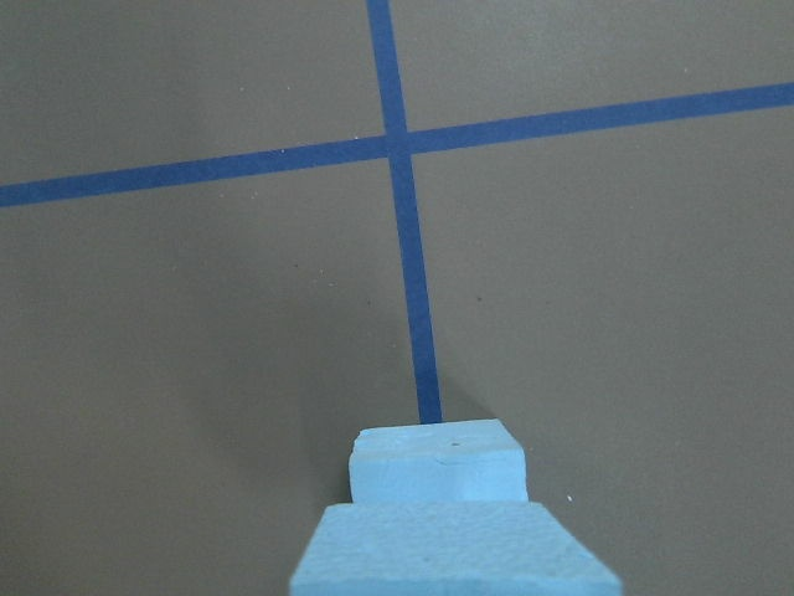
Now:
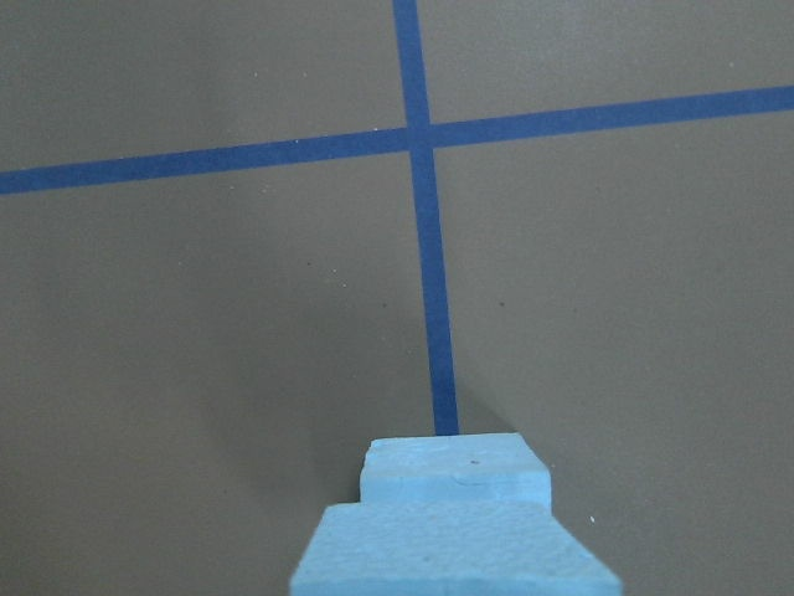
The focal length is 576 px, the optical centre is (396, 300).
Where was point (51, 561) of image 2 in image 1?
[55, 557]
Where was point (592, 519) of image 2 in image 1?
[569, 498]
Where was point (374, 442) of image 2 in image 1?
[362, 431]
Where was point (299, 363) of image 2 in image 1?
[289, 359]
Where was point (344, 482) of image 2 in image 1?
[335, 468]
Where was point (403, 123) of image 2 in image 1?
[382, 131]
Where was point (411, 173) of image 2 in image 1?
[390, 178]
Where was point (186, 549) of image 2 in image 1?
[186, 540]
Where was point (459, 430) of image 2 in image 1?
[442, 418]
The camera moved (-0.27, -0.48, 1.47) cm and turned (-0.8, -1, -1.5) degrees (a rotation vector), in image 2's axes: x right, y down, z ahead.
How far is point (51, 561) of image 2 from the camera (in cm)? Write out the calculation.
Same point in image 1: (55, 557)
Lens distortion: small
With the camera's turn undone = (55, 557) rotated by (0.8, 1, 1.5) degrees = (64, 536)
Shift in y = 536 - 561 = -25 px
Pixels from centre = 536 - 300 = 236 px
Depth = (focal length * move down - pixels from centre * move ahead) / shift = (576 * (-0.48) - 236 * 1.47) / (-25) = (-276.48 - 346.92) / (-25) = -623.4 / (-25) = 24.9 cm
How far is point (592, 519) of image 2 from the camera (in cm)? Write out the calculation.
Same point in image 1: (569, 498)
Lens distortion: small
With the camera's turn undone = (569, 498) rotated by (0.8, 1, 1.5) degrees = (574, 495)
Shift in y = 495 - 519 = -24 px
Pixels from centre = 495 - 300 = 195 px
Depth = (focal length * move down - pixels from centre * move ahead) / shift = (576 * (-0.48) - 195 * 1.47) / (-24) = (-276.48 - 286.65) / (-24) = -563.13 / (-24) = 23.5 cm
